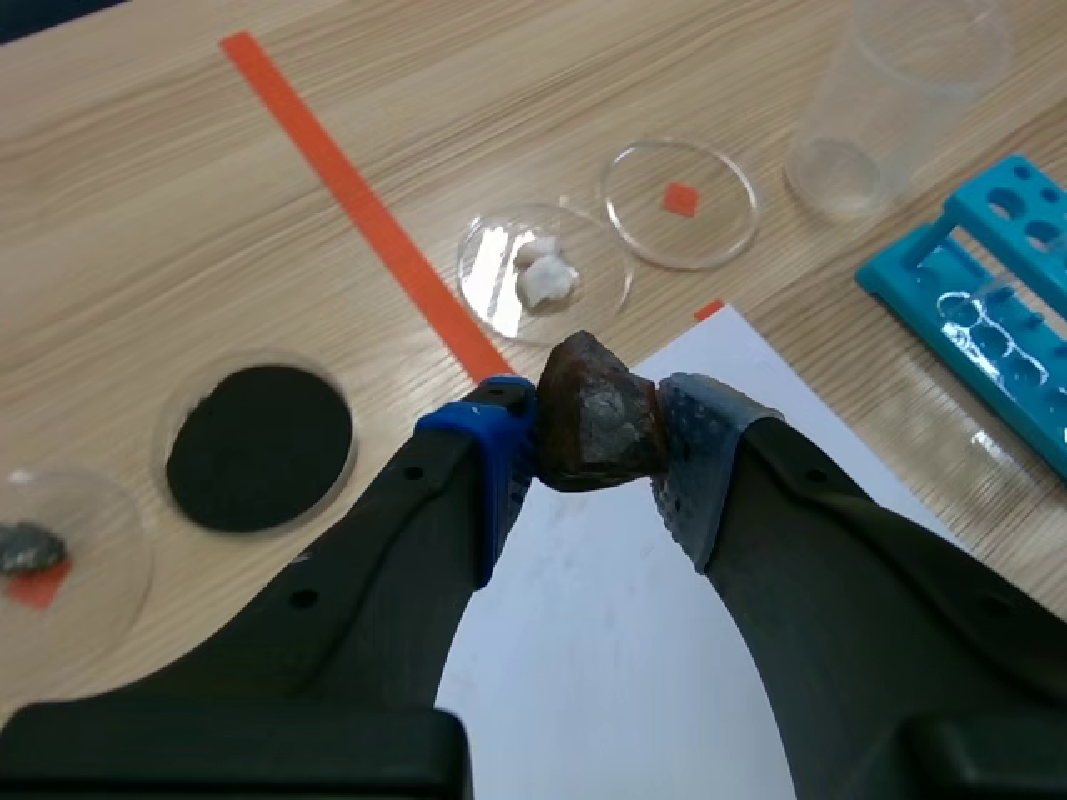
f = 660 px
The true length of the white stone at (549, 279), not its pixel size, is 3.1 cm.
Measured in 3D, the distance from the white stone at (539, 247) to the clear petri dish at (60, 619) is 26.9 cm.
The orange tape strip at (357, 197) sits 36.2 cm from the camera.
